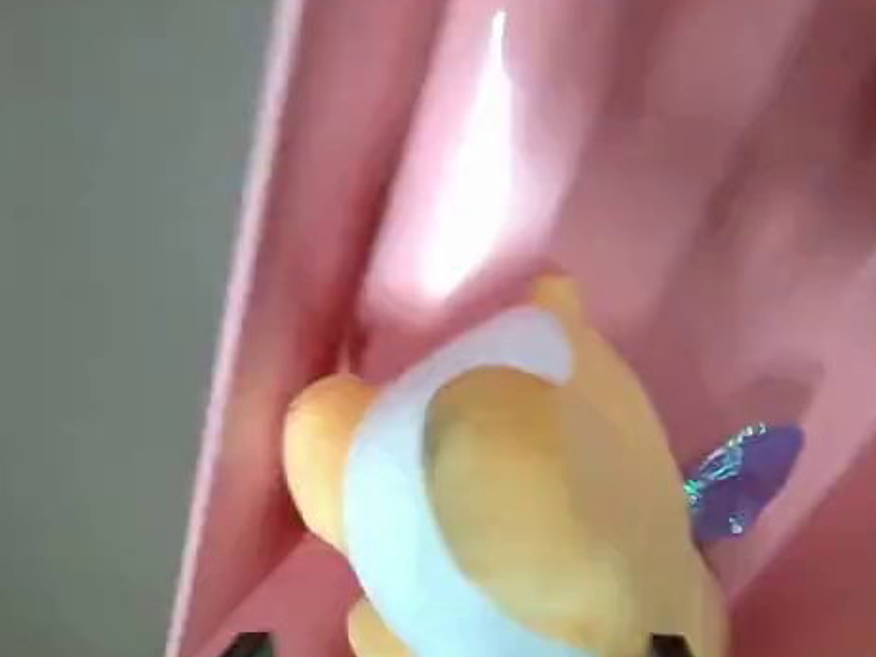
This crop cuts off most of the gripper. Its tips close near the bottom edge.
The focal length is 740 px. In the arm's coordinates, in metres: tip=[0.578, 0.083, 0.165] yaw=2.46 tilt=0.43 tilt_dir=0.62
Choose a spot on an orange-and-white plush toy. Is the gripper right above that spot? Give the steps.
Orange-and-white plush toy: pixel (520, 537)
Going straight down, the gripper lands at: (477, 598)
Error right in the image ≈ 0.009 m
Error up in the image ≈ 0.014 m
Image right, in the arm's axes = (cos(yaw), sin(yaw)) = (cos(2.46), sin(2.46)) = (-0.777, 0.630)
Image up, in the arm's axes = (-sin(yaw), cos(yaw)) = (-0.630, -0.777)
Move = error right × image right + error up × image up = 0.009 × (-0.777, 0.630) + 0.014 × (-0.630, -0.777) = (-0.016, -0.005) m
Target = tip + move = (0.578, 0.083) + (-0.016, -0.005) = (0.562, 0.078) m
Length of the move = √((-0.016)² + (-0.005)²) = 0.017 m
Lined up (within 0.02 m)? 0.017 < 0.02, so yes
